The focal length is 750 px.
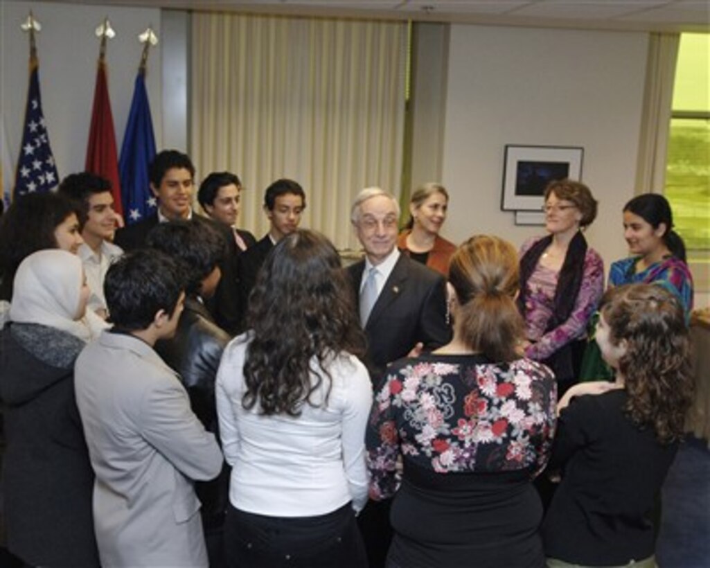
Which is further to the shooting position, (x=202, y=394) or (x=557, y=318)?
(x=557, y=318)

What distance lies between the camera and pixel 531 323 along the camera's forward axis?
3.53 meters

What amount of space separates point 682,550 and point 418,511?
2.30m

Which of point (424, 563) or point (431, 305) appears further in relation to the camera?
point (431, 305)

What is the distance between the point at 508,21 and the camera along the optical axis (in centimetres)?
533

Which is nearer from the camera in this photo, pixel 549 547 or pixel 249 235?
pixel 549 547

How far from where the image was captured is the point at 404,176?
238 inches

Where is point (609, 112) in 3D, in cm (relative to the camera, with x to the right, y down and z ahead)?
(199, -134, 587)

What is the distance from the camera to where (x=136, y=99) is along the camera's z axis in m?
5.18

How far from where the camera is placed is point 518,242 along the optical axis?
5922 mm

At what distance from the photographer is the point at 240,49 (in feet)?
18.3

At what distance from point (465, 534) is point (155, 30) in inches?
177

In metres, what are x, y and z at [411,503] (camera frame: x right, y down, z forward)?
(0.13, 0.53, 1.80)

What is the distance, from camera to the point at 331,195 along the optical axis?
589cm

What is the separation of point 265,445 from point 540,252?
2.18 meters

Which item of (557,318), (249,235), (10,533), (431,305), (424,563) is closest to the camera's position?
(424,563)

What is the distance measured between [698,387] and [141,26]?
4.51m

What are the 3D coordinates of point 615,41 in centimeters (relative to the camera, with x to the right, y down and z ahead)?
(201, -187, 580)

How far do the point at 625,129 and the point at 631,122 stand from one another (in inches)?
2.9

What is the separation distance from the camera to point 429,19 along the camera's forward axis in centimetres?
548

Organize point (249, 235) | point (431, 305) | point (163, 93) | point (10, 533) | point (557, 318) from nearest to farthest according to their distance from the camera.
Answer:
point (10, 533) → point (431, 305) → point (557, 318) → point (249, 235) → point (163, 93)

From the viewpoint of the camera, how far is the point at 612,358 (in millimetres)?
1840

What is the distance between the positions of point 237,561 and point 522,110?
4.65 metres
